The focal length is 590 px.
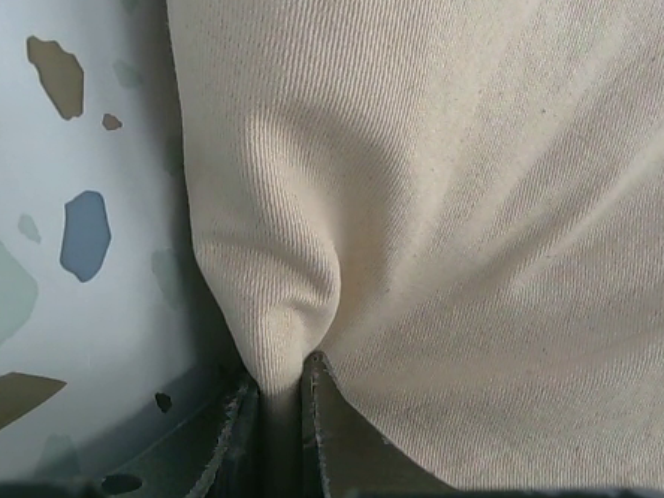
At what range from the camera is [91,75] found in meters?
0.102

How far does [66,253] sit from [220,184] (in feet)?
0.110

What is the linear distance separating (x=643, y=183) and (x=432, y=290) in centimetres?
6.5

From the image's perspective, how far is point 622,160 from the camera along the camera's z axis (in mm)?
155

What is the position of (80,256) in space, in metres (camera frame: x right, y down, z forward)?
(-0.043, 0.001, 0.098)

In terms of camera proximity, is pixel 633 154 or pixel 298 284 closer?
pixel 298 284

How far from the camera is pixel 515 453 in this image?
15.9cm

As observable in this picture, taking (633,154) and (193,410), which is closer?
(193,410)

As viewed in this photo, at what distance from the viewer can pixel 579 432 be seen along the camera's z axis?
0.163 metres

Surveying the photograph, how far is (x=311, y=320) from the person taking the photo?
13.0cm

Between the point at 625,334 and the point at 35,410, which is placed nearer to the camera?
the point at 35,410

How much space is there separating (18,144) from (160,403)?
5.8cm

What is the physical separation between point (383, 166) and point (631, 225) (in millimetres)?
80

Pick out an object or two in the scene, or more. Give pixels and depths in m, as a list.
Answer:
- cloth (504, 169): 0.149 m

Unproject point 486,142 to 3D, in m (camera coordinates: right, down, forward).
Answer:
(0.038, -0.026, 0.146)

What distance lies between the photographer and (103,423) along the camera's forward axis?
0.103 metres

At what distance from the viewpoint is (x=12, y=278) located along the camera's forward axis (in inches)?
3.34

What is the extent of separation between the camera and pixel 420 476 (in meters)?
0.076
